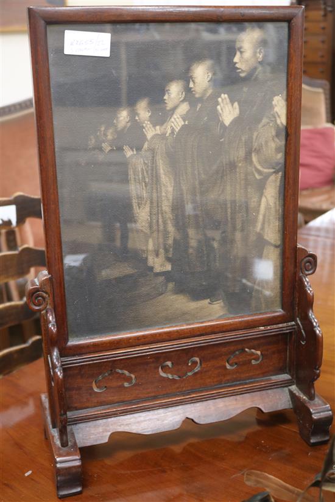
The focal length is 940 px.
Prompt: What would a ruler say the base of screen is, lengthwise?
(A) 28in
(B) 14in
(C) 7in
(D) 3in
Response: B

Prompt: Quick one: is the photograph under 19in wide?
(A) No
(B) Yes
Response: B

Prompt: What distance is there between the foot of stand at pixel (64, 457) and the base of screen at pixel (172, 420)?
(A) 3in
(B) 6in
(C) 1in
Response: B

